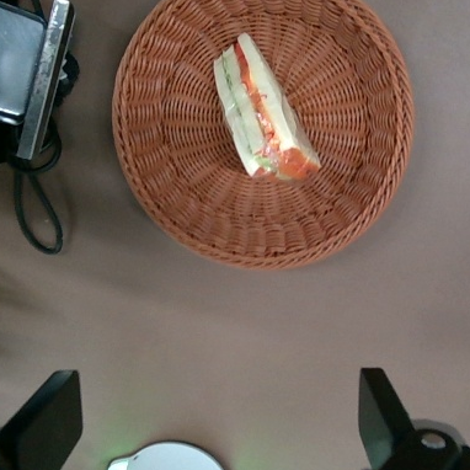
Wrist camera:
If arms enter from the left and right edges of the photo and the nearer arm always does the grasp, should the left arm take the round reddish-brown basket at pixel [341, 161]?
No

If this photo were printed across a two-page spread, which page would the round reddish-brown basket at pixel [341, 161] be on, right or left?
Right

